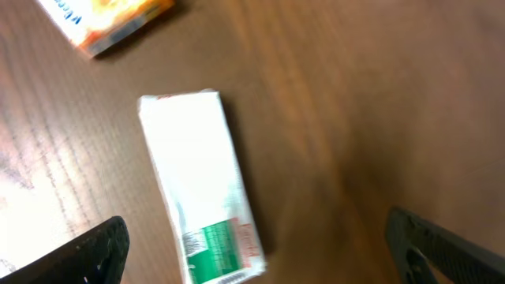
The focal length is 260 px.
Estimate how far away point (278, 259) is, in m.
0.19
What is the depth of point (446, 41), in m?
0.25
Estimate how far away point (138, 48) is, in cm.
19.1
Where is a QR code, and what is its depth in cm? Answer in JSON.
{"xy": [193, 239], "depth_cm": 15.8}
